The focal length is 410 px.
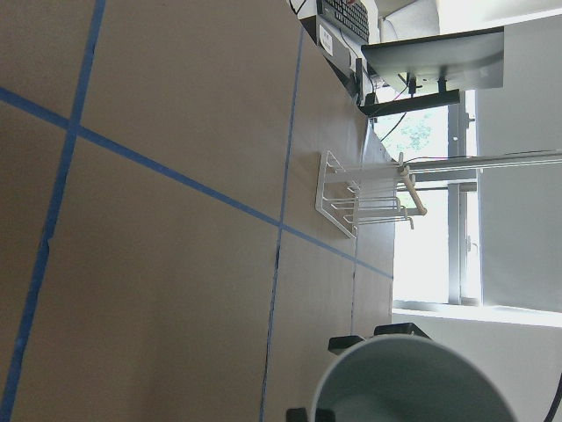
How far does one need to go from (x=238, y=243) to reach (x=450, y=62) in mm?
818

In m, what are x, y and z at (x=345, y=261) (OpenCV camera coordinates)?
(0.153, 0.115, 0.978)

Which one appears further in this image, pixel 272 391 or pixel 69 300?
pixel 272 391

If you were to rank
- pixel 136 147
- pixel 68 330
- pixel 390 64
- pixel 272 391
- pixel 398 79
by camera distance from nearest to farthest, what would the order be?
pixel 68 330
pixel 136 147
pixel 272 391
pixel 390 64
pixel 398 79

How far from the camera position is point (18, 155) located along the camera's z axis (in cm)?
32.4

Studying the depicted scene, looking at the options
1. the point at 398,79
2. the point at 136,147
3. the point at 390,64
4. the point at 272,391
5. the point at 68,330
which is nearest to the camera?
the point at 68,330

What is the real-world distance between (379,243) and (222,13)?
2.826ft

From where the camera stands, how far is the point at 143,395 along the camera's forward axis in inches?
16.89

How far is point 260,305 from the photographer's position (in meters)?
0.64

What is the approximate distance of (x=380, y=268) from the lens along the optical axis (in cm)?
124.9

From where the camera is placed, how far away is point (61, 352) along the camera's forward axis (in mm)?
352

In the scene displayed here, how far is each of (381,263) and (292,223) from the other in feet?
2.00

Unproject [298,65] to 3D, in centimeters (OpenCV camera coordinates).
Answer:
(3.2, -28.1, 77.6)

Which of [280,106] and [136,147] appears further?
[280,106]

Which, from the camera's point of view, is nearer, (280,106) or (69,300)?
(69,300)

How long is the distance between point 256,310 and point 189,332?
0.15m

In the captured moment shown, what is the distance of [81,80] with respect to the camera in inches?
14.73

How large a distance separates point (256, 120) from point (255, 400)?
0.43m

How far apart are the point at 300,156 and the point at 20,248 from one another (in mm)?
533

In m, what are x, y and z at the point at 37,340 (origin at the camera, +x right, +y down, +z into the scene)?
(-0.200, 0.104, 0.333)

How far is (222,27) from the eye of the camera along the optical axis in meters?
0.57

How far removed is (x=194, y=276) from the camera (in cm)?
50.4

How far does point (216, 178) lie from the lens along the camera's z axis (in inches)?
21.58
